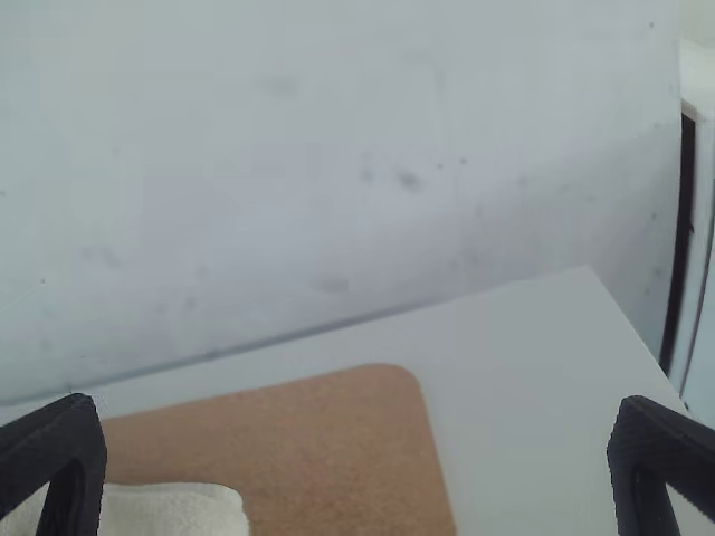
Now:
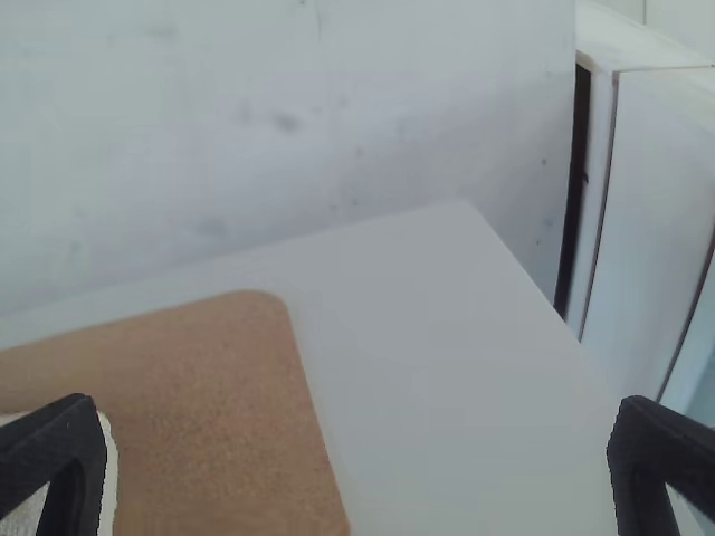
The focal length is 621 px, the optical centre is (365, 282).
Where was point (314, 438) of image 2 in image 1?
[444, 514]
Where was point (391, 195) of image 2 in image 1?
[509, 253]
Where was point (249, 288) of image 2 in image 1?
[379, 362]
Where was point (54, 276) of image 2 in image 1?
[167, 330]
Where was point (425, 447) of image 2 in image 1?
[547, 521]
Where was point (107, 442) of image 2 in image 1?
[237, 517]
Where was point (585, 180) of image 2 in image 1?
[691, 231]
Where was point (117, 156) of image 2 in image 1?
[234, 215]
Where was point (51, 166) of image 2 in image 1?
[164, 223]
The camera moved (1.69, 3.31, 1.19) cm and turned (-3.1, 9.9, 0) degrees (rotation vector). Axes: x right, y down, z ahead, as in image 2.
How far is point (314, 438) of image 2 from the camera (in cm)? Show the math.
In image 1: (444, 514)
Lens distortion: too large to triangulate
Depth by eye ≈ 36.3 cm
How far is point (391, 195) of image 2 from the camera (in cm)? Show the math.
In image 1: (509, 253)
Lens distortion: small
Without the rotation = (509, 253) rotated by (3.1, -9.9, 0) degrees = (400, 220)
Disparity in y = 220 − 195 = 25 px
Pixels from centre = 220 − 282 = -62 px
Depth = (focal length × move down − pixels from centre × move ahead) ÷ disparity = (621 × 3.31 − (-62) × 1.19) ÷ 25 = (2055.51 − (-73.78)) ÷ 25 = 2129.29 ÷ 25 = 85.2 cm
